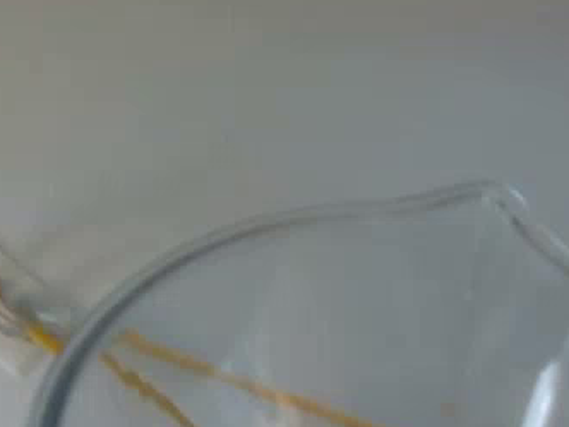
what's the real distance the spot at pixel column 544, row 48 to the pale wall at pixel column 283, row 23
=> 10.4 inches
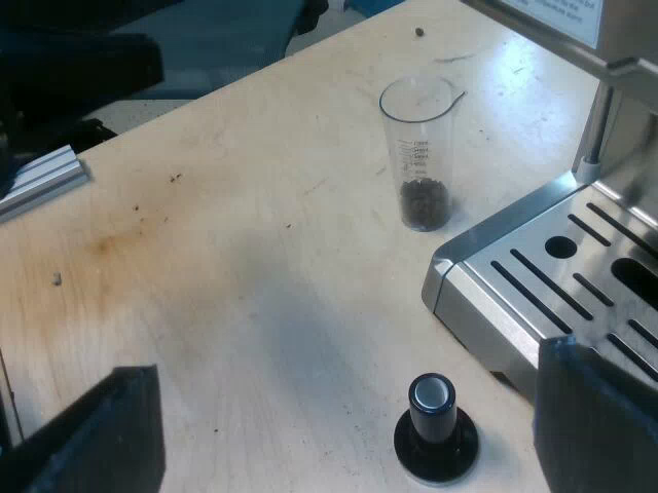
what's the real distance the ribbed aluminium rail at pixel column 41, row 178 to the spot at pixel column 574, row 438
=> 23.6 inches
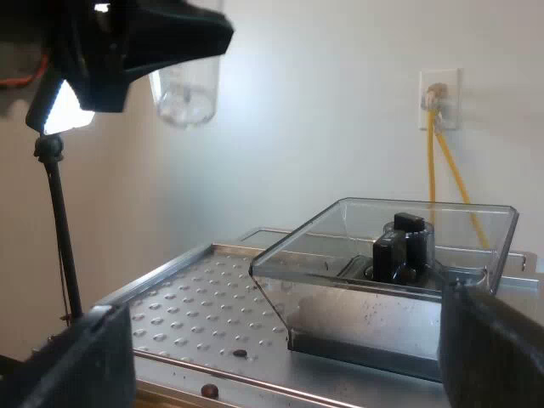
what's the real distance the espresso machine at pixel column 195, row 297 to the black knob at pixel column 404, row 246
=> 6.7 inches
